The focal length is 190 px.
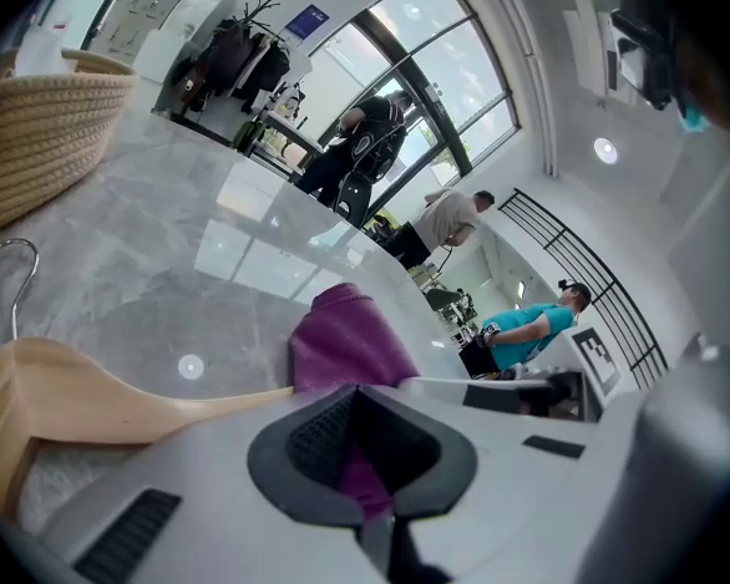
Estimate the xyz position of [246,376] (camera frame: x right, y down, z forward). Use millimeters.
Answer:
(-75, 55, 101)

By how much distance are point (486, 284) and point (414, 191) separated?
385.6 cm

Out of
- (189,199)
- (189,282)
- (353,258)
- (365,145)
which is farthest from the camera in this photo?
(365,145)

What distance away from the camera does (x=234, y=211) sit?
7.42 inches

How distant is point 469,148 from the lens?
312.5 centimetres

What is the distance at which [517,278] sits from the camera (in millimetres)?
4455

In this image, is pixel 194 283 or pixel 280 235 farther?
pixel 280 235

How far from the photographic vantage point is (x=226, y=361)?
0.097m

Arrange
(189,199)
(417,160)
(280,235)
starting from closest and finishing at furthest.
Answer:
1. (189,199)
2. (280,235)
3. (417,160)

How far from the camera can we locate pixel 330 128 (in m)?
2.298

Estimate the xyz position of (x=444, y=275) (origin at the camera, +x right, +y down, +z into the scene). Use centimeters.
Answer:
(225.8, -46.2, 520.1)

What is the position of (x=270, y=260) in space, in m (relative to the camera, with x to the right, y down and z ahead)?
(-0.102, -0.034, 0.189)

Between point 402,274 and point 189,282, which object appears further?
point 402,274

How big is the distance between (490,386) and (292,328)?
158 mm

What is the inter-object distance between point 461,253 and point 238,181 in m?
5.664

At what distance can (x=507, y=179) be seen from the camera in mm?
3607

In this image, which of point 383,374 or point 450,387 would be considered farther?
point 383,374

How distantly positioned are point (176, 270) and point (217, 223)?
0.267ft

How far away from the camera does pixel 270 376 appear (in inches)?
4.51

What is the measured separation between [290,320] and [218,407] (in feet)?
0.317

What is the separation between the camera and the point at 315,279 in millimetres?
235

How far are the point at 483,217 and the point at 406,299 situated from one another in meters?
5.172

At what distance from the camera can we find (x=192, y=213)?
13.5 centimetres
